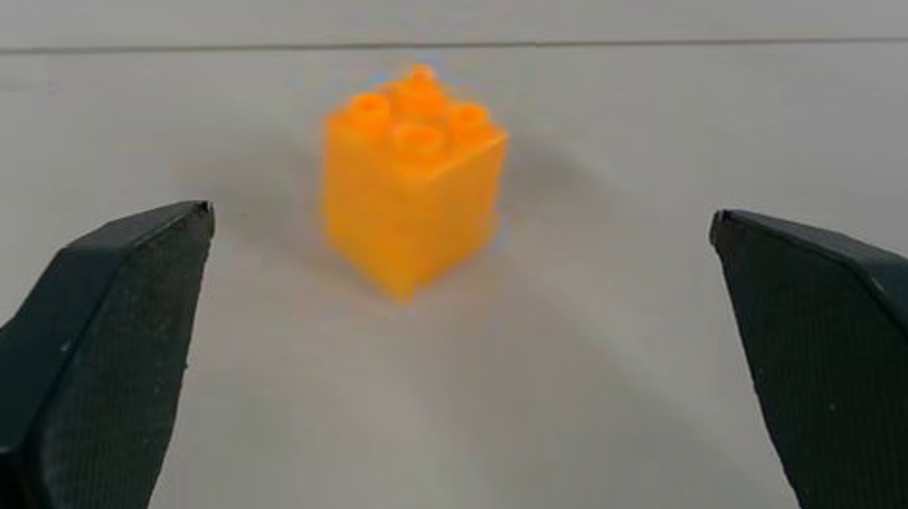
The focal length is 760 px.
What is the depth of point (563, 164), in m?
0.227
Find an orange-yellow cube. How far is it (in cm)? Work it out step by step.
Position in the image: (416, 153)
Endpoints: (335, 246), (483, 111)
Size in pixels = sqrt((483 - 335)^2 + (246 - 111)^2) = 200 px
Real size: about 5.1 cm
Depth = focal length * real size / size in pixels = 760 * 5.1 / 200 = 19.4 cm
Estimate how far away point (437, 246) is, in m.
0.186
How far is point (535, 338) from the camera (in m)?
0.175
